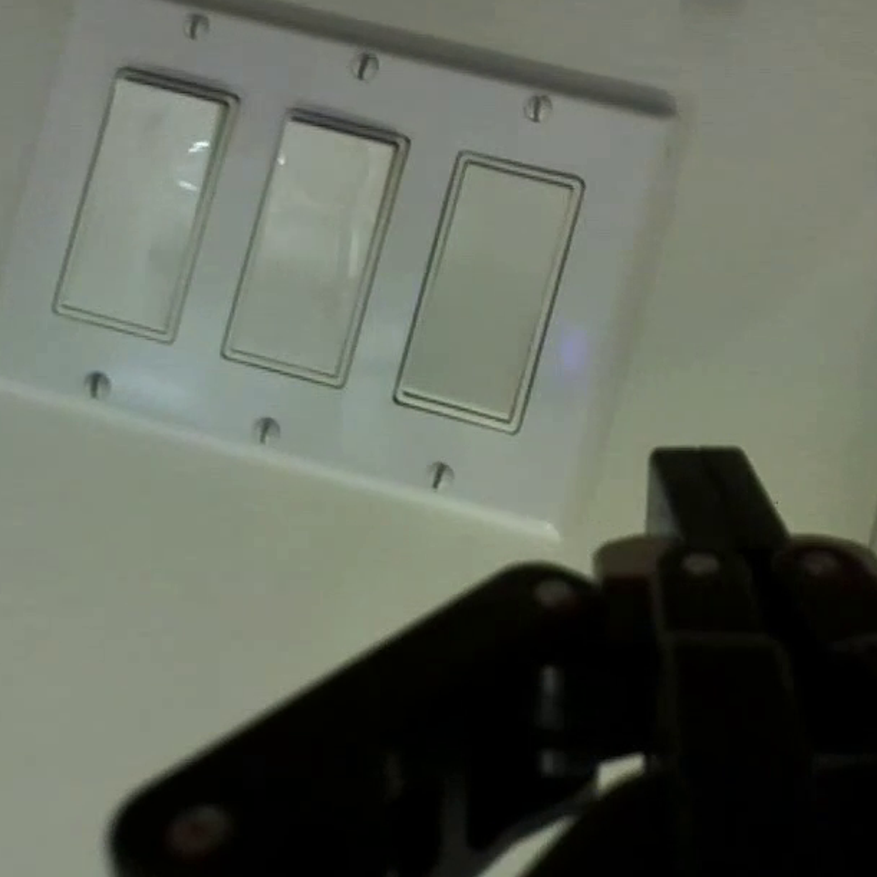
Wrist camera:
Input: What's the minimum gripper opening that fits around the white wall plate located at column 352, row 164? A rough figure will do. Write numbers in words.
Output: One hundred sixty-four millimetres.
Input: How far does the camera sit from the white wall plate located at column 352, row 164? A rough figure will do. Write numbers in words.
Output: Two hundred seventy-seven millimetres.
